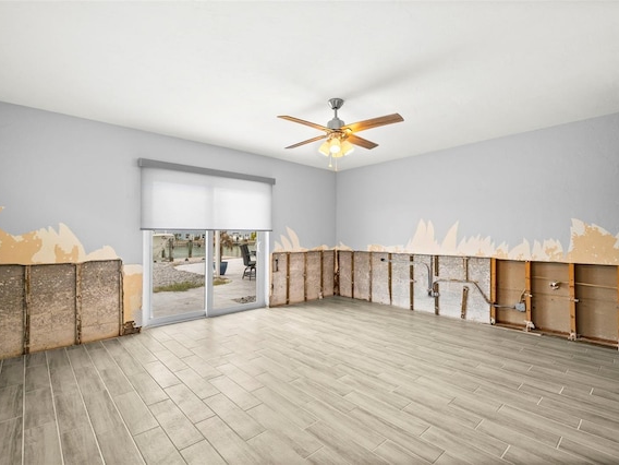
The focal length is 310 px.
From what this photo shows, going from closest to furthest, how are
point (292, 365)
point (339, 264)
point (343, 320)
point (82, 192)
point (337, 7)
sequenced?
point (337, 7)
point (292, 365)
point (82, 192)
point (343, 320)
point (339, 264)

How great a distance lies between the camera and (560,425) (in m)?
2.23

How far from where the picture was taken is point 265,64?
270 centimetres

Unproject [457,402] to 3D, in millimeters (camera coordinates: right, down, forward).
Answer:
(1237, 1418, 2549)

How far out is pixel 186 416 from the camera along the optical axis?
2.39m

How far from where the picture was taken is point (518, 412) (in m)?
2.40

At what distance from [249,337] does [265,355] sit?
660mm

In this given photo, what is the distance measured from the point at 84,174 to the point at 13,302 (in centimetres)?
167

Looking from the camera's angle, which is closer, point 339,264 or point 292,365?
point 292,365

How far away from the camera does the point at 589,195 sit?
3.91 m

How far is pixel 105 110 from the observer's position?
376 centimetres

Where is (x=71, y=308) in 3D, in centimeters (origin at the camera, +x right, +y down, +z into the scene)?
(-296, 94, 389)

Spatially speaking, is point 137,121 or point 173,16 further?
point 137,121

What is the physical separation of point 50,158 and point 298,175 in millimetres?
3883

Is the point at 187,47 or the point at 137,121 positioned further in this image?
the point at 137,121

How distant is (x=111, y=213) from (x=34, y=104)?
145 centimetres

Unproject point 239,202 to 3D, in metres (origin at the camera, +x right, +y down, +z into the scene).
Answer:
(-1.23, -0.52, 5.44)

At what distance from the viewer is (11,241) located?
11.8ft

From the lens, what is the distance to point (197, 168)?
4.91 m

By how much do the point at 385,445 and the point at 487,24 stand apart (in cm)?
300

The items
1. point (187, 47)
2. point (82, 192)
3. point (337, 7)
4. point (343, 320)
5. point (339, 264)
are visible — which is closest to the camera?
point (337, 7)

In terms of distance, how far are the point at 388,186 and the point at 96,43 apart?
4.92m

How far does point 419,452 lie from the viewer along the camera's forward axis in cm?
197
